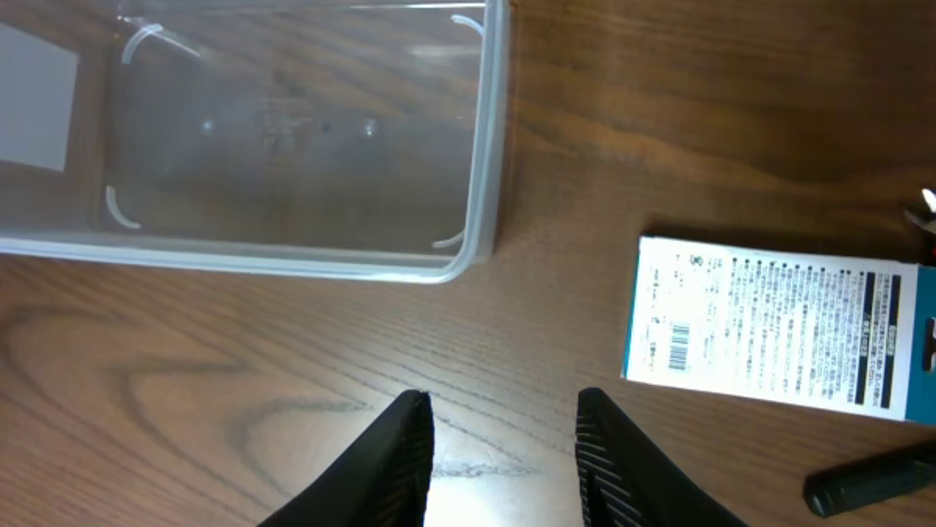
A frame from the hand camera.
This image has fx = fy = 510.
Q: If I wanted my jaws lined up with the black tool handle at (x=897, y=473), how far would I slide sideways?
A: 7.8 inches right, more or less.
Q: How long is a straight line from the fingertips to the container at (x=255, y=105)?
A: My estimate: 12.7 inches.
Q: lateral delta fingertips to the box at (x=793, y=329)
A: About 5.8 inches right, I think.
Q: Depth reading at the black tool handle at (x=897, y=473)?
A: The depth is 9.8 inches.
Q: Along the approach vector, what's the offset from the TCP to the box at (x=793, y=329)?
A: The box at (x=793, y=329) is 5.5 inches ahead.
